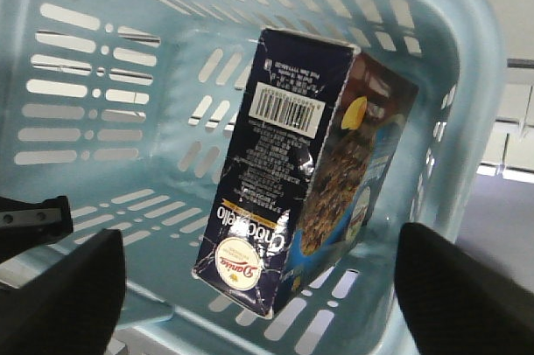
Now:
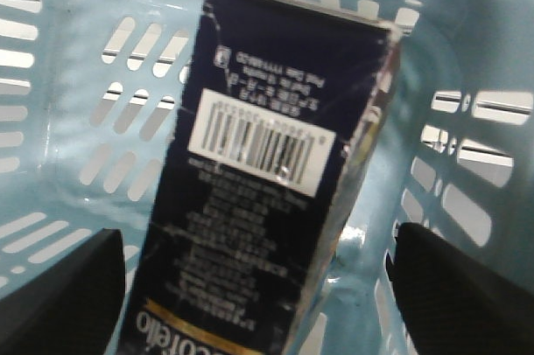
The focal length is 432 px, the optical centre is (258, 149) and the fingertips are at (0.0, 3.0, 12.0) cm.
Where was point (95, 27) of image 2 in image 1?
[195, 56]
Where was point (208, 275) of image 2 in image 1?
[256, 183]
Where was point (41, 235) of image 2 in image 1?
[151, 203]
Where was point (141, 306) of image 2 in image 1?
[220, 203]
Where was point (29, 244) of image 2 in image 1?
[144, 207]
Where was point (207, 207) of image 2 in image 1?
[257, 146]
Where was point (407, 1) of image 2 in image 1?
[405, 32]
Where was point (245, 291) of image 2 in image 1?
[276, 191]
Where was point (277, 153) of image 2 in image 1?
[295, 115]
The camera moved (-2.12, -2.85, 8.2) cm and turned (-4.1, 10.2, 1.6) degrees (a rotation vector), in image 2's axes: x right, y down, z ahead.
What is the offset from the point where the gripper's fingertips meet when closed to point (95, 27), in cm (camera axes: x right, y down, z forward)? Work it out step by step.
Match in image 1: (195, 56)
Lens distortion: small, but the shift is too small to rely on once the turn is undone
Depth ≈ 27.8 cm
Right of the camera = (x - centre x) · depth / focal length = (95 - 258) · 27.8 / 432 = -10.5 cm
Down from the camera = (y - centre y) · depth / focal length = (27 - 149) · 27.8 / 432 = -7.9 cm
From the fingertips = (right, down, depth) - fingertips = (-10.5, -7.9, 27.8) - (0.0, 3.0, 12.0) = (-10.5, -10.9, 15.8) cm
Would closing now pinch that exact spot? no
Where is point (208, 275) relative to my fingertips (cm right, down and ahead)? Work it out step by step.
Match in image 1: (256, 183)
Lens distortion: small
Without the rotation = (256, 183) rotated by (4.1, -10.2, -1.6) degrees = (179, 153)
Parallax in y = 153 - 275 = -122 px
Pixels from centre = 153 - 149 = 4 px
Depth = (focal length · move down - pixels from centre · move ahead) / parallax = (432 · (-2.85) - 4 · 8.2) / (-122) = (-1231.2 - 32.8) / (-122) = -1264 / (-122) = 10.4 cm
Right of the camera = (x - centre x) · depth / focal length = (208 - 258) · 10.4 / 432 = -1.2 cm
Down from the camera = (y - centre y) · depth / focal length = (275 - 149) · 10.4 / 432 = 3.0 cm
From the fingertips = (right, down, depth) - fingertips = (-1.2, 3.0, 10.4) - (0.0, 3.0, 12.0) = (-1.2, 0.0, -1.6) cm
Would closing now pinch that exact spot? yes
